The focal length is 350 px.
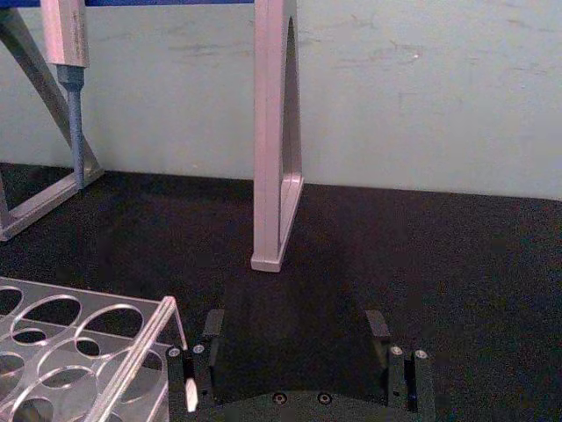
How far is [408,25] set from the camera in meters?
0.345

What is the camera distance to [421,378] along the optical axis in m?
0.126

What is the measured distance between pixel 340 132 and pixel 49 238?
0.336 m

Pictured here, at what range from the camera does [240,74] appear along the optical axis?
0.402m

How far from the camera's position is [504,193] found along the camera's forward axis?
0.413 meters

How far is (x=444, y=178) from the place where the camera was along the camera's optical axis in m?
0.417

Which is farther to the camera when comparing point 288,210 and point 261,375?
point 288,210

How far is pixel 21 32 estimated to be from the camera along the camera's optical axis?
1.126 ft

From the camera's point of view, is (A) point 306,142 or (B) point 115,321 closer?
(B) point 115,321

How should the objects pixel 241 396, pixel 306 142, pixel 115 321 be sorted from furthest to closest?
pixel 306 142 → pixel 115 321 → pixel 241 396

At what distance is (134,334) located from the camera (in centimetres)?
25.0

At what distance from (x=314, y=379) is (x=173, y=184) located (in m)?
0.318

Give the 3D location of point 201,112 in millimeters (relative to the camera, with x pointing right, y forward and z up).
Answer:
(-97, 433, 123)

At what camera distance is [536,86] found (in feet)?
1.157

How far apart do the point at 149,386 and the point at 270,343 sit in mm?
81

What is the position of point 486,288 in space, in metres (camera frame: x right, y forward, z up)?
(0.170, 0.281, -0.064)

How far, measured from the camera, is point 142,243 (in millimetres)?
341

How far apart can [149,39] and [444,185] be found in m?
0.391

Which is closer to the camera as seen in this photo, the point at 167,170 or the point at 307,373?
the point at 307,373

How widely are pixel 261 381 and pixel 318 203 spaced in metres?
0.226

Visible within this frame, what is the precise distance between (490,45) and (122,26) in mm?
399

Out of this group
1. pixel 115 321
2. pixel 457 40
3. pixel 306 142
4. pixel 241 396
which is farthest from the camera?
pixel 306 142

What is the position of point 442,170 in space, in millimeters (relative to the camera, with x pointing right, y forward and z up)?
(195, 413, 49)
